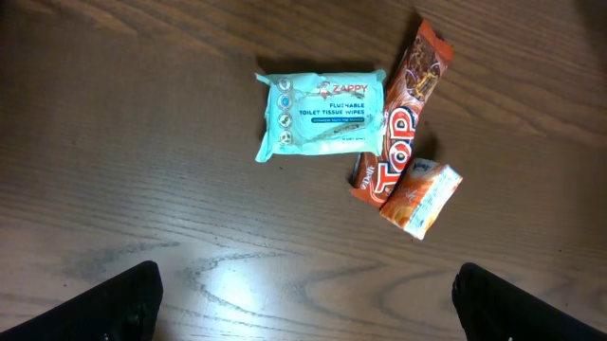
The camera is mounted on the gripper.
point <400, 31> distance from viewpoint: 12.1 inches
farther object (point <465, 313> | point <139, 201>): Point <139, 201>
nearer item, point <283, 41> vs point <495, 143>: Point <283, 41>
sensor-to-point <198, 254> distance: 11.9 inches
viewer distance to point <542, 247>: 15.5 inches
